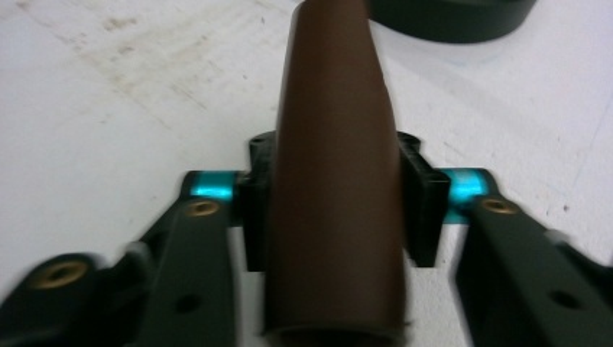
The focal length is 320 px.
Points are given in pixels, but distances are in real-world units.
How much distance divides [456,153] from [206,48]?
170 mm

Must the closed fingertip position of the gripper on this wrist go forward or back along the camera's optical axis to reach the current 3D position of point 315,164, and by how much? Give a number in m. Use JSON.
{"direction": "back", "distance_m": 0.032}

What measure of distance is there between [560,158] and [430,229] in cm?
14.0

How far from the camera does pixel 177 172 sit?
0.524ft

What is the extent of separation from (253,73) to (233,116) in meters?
0.037

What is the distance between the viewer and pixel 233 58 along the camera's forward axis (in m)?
0.205

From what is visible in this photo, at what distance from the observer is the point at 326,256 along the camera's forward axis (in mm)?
68

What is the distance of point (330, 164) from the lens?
0.080m

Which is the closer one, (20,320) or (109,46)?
(20,320)

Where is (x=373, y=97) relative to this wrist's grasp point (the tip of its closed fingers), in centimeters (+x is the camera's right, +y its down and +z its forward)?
(1.2, -3.0, -1.7)

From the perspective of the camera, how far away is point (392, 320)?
2.64 inches

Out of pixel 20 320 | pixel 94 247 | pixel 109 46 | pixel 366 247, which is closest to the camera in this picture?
pixel 20 320

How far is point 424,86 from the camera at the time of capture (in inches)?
7.81

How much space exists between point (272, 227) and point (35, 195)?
0.143 meters

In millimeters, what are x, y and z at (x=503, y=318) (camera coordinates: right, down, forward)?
(36, 27, 57)

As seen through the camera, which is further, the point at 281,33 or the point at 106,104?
the point at 281,33

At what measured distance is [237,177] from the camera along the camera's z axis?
9.0 centimetres

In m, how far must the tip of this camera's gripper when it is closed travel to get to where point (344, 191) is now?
0.036

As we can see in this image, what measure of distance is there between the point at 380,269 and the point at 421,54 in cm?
18.8

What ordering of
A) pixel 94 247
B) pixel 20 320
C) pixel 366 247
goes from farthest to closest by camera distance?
pixel 94 247 > pixel 366 247 > pixel 20 320

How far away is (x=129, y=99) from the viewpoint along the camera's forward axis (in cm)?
18.4

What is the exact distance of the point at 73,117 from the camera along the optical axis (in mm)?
176

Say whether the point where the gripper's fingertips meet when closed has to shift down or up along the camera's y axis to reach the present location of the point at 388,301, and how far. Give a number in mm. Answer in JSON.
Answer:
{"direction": "down", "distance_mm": 21}

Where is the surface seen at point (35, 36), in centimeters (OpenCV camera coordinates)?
(-18.2, -9.1, 21.0)

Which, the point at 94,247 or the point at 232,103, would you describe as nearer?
the point at 94,247

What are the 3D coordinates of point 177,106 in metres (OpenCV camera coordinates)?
(-0.075, -0.039, 0.182)

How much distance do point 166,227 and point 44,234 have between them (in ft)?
0.365
